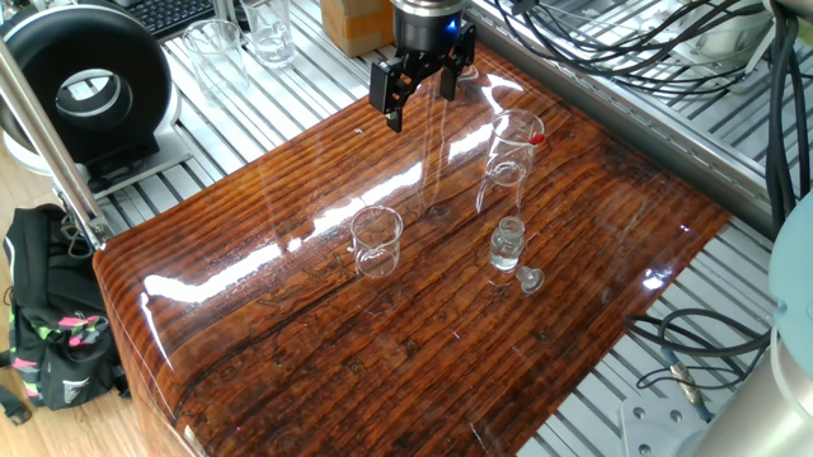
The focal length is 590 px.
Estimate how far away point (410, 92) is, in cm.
67.6
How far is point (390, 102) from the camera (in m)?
0.670
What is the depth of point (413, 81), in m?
0.667
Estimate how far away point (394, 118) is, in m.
0.704
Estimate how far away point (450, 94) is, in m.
0.751
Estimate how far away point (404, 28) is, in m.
0.621
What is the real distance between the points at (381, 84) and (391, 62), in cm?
2.6
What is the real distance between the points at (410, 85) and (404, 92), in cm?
1.0
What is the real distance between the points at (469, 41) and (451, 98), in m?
0.080
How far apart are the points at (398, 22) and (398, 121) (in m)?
0.121
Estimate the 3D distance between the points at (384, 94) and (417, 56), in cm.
5.6
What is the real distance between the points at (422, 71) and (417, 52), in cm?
2.3
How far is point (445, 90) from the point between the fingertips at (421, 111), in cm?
4.4
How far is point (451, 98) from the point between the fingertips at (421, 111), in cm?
4.4
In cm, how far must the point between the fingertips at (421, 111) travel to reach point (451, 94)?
4.5
